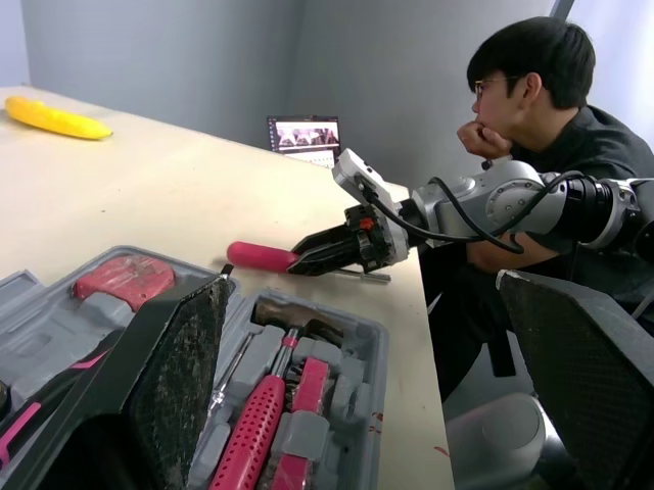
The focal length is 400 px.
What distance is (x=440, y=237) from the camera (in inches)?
13.98

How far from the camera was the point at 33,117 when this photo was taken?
564 mm

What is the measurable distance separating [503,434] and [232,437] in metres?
0.28

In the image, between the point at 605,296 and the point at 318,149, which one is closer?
the point at 605,296

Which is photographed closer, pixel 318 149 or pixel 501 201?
pixel 501 201

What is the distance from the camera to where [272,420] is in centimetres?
23.1

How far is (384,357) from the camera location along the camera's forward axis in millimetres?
297

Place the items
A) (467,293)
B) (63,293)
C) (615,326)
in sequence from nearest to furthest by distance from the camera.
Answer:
(615,326) → (63,293) → (467,293)

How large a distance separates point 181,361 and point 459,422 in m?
0.43

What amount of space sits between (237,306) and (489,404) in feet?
0.93

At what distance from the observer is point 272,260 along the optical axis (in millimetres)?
392

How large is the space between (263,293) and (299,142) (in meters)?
0.81

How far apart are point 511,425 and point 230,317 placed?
0.911ft

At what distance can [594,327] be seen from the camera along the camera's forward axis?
69mm

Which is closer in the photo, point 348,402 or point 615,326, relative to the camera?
point 615,326

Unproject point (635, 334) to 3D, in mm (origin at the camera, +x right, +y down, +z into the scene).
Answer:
(50, 14, 66)

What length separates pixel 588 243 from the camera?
35.5 centimetres

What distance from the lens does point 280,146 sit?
3.405ft

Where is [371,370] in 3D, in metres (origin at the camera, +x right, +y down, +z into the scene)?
(0.028, 0.088, 0.286)

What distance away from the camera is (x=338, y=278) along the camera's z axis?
16.26 inches

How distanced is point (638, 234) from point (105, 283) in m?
0.42

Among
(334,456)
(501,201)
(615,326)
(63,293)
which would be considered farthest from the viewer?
(501,201)

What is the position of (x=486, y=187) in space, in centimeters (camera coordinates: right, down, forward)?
(13.3, -5.1, 34.5)
